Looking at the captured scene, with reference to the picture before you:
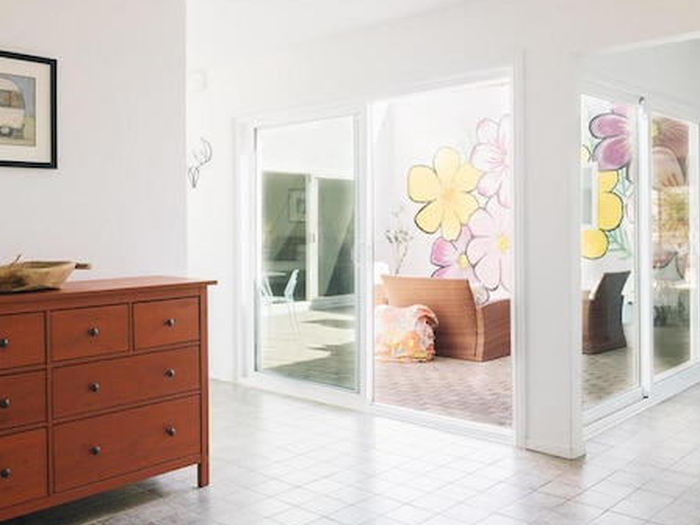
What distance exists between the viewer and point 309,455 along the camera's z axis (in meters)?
3.62

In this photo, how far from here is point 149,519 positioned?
283 centimetres

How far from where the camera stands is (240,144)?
5.12 m

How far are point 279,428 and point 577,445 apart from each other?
1647 millimetres

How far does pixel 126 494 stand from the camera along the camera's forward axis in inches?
122

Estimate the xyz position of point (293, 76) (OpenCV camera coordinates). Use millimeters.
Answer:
(-389, -1285, 4746)

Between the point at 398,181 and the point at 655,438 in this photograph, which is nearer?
the point at 655,438

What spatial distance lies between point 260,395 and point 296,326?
0.54 meters

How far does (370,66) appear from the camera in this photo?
14.1 feet

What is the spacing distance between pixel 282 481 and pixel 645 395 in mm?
2581

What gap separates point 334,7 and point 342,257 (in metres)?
1.60

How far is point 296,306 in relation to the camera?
4.92m

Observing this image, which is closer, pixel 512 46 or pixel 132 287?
pixel 132 287

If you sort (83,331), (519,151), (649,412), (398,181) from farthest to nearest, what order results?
(398,181), (649,412), (519,151), (83,331)

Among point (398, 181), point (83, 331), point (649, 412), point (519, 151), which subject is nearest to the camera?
point (83, 331)

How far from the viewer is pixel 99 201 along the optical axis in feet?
10.9

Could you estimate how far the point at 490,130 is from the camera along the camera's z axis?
23.8ft

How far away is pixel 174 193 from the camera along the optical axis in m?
3.61

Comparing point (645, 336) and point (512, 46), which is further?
point (645, 336)

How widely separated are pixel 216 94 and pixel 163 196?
6.36 feet

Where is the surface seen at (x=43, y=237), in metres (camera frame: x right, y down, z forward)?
(-1.40, -0.11, 3.14)

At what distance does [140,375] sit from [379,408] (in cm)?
189

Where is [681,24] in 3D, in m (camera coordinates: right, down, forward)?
(1.47, -1.05, 3.06)
